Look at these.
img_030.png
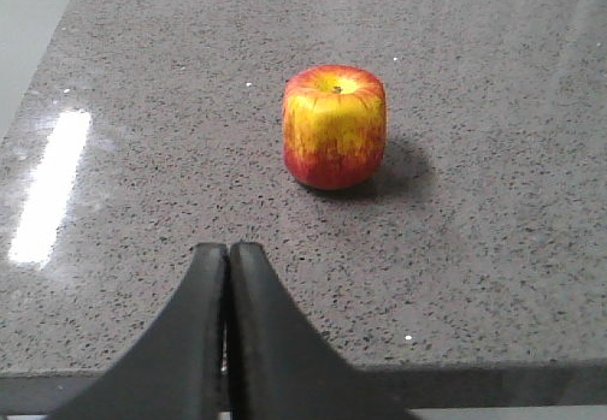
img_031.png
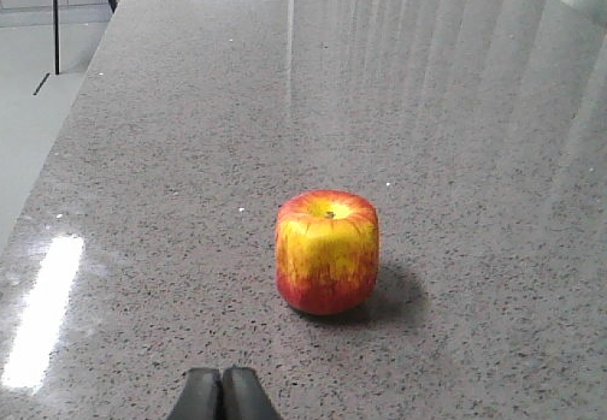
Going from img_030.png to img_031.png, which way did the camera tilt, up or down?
up
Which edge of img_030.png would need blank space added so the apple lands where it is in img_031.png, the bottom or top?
top
